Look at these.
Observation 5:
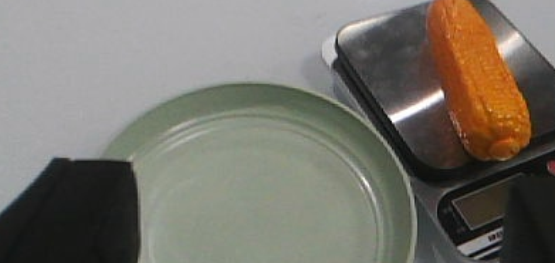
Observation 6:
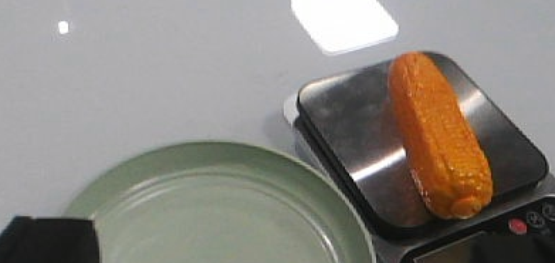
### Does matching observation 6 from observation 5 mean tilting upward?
Yes

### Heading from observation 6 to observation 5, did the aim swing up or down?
Down

